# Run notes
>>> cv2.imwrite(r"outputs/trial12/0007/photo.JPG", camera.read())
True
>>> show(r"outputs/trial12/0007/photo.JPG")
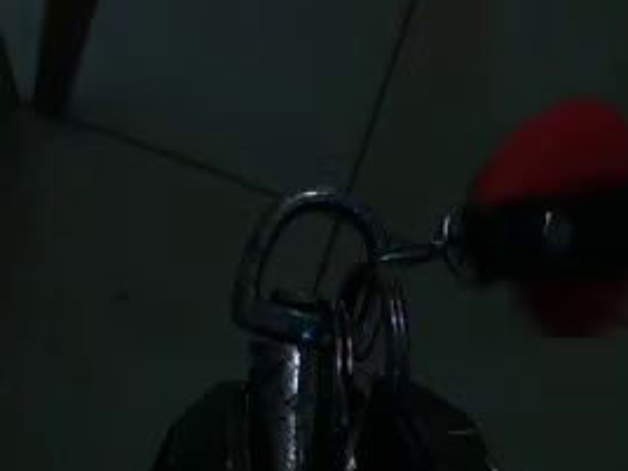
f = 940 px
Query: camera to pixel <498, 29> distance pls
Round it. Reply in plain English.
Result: In camera coordinates, pixel <498, 29> has a depth of 82 centimetres.
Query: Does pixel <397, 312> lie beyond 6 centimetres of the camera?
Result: Yes.
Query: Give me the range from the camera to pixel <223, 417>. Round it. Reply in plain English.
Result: Looking through the camera, pixel <223, 417> is about 9 centimetres away.
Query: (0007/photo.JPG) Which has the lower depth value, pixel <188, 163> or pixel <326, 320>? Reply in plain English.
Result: Of pixel <188, 163> and pixel <326, 320>, the one in front from the camera's view is pixel <326, 320>.
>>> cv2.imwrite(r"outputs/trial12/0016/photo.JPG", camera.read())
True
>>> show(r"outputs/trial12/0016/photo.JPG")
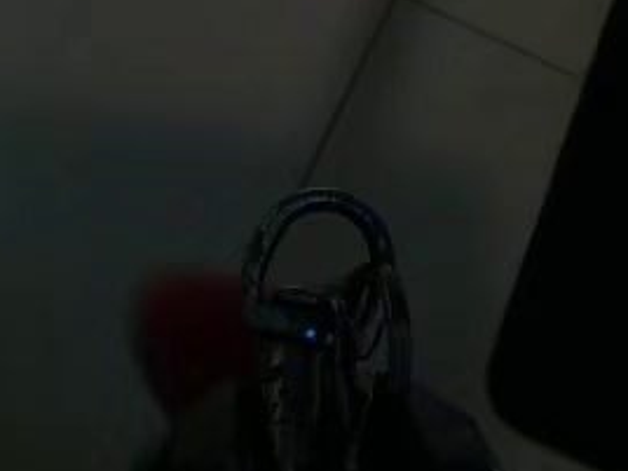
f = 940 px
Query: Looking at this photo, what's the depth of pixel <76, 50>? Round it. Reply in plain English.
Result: Pixel <76, 50> is at a depth of 79 centimetres.
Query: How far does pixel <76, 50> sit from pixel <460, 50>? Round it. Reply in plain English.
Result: Pixel <76, 50> lies at a distance from pixel <460, 50> of about 34 centimetres.
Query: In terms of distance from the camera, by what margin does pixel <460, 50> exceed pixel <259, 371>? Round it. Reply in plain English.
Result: Relative to the camera, pixel <460, 50> is deeper than pixel <259, 371> by 79 centimetres.
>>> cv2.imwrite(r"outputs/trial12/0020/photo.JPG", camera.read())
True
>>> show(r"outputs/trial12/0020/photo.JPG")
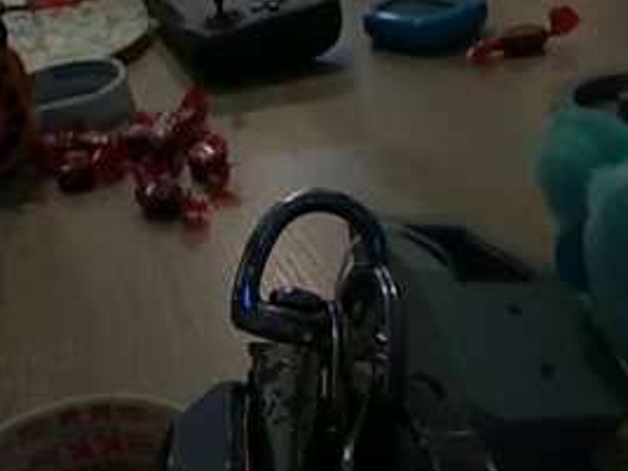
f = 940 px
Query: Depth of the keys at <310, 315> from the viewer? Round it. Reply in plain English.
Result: The depth of the keys at <310, 315> is 10 centimetres.
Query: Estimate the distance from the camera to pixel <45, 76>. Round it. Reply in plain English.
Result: Pixel <45, 76> is at a depth of 55 centimetres.
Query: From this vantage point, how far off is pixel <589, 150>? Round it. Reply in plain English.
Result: From where the picture was taken, pixel <589, 150> is about 22 centimetres away.
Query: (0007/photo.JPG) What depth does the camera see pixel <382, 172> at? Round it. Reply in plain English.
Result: The photo places pixel <382, 172> at a depth of 76 centimetres.
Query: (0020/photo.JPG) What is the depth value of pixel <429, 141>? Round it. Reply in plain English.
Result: From where the picture was taken, pixel <429, 141> is about 43 centimetres away.
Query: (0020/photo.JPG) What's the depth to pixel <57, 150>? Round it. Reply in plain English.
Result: The z-distance from the camera to pixel <57, 150> is 46 centimetres.
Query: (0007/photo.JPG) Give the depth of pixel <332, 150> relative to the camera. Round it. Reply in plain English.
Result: The distance from the camera to pixel <332, 150> is 76 centimetres.
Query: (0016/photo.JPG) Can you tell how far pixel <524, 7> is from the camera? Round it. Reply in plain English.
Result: Pixel <524, 7> has a depth from the camera of 92 centimetres.
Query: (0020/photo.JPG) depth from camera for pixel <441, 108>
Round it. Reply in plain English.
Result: Looking through the camera, pixel <441, 108> is about 46 centimetres away.
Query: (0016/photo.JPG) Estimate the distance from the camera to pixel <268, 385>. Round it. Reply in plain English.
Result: From where the picture was taken, pixel <268, 385> is about 9 centimetres away.
